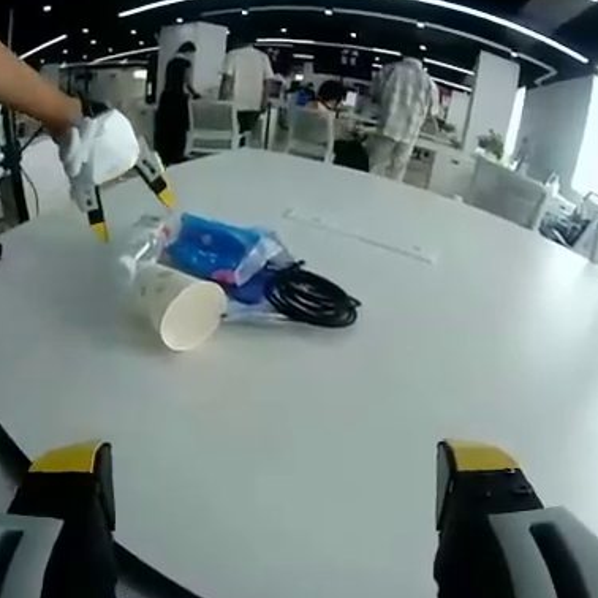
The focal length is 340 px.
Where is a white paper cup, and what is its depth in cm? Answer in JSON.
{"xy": [184, 307], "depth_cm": 30.1}
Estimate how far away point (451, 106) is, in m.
4.233
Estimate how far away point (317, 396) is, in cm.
29.1
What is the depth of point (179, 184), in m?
0.756
